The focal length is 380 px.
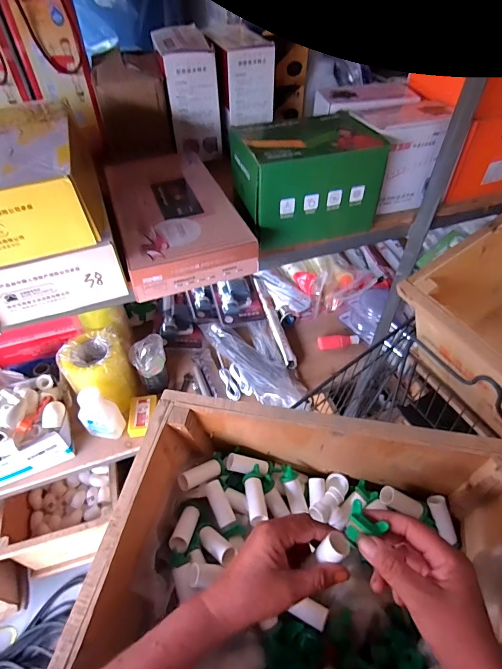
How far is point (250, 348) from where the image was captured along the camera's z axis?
1.07 meters

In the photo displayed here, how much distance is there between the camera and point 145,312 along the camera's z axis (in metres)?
1.13

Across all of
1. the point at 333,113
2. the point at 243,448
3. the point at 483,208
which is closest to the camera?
the point at 243,448

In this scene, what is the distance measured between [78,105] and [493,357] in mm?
874

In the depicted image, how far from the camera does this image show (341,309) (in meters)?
1.18

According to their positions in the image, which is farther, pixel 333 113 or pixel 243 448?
pixel 333 113

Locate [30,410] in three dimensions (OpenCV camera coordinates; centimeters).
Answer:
(-48.8, 16.7, 83.2)

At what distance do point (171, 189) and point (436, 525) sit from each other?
647 mm

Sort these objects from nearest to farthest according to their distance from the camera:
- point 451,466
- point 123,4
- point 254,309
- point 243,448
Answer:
1. point 451,466
2. point 243,448
3. point 254,309
4. point 123,4

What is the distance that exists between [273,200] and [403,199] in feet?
0.91

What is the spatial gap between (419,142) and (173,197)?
0.41 m

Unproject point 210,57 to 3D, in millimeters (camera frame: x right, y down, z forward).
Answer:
(-78, -536, 729)

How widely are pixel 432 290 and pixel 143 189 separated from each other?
495 millimetres

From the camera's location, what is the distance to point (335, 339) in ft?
3.63

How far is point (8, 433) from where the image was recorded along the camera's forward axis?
77.9 centimetres

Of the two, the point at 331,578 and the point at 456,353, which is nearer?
the point at 331,578

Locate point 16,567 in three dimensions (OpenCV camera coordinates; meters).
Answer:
(-0.675, 0.671, 1.084)

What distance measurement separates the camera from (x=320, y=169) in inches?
21.26

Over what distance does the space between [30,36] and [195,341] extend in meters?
0.73

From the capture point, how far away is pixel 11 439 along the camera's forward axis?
78.2cm

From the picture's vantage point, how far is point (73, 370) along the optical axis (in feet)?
2.73

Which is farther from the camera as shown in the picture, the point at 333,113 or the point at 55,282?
the point at 333,113

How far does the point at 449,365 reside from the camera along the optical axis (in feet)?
1.98
